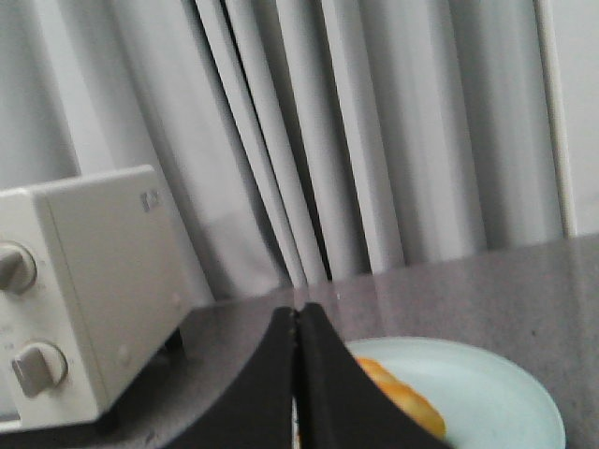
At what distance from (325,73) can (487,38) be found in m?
0.213

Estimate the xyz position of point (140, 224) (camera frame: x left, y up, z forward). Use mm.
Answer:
(152, -9, 432)

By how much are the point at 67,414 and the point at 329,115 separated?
441mm

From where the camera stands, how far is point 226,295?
670 mm

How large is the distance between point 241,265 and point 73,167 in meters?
0.284

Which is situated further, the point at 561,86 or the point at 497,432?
the point at 561,86

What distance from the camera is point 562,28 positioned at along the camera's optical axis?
21.91 inches

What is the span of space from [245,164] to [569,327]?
0.428 meters

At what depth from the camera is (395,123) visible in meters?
0.622

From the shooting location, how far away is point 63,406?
328mm

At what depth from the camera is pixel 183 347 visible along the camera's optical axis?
0.496 metres

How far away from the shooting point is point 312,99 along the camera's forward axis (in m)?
0.598

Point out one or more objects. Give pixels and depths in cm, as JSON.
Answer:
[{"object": "golden-orange bread", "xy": [404, 398], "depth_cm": 25.5}, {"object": "pale green plate", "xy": [496, 394], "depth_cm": 29.5}]

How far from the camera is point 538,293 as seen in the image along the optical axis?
458mm

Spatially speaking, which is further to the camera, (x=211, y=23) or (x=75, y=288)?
(x=211, y=23)

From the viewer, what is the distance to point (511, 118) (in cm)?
60.2

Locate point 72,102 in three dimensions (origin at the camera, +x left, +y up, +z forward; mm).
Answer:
(311, 152, 623)

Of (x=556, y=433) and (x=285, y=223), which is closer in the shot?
(x=556, y=433)
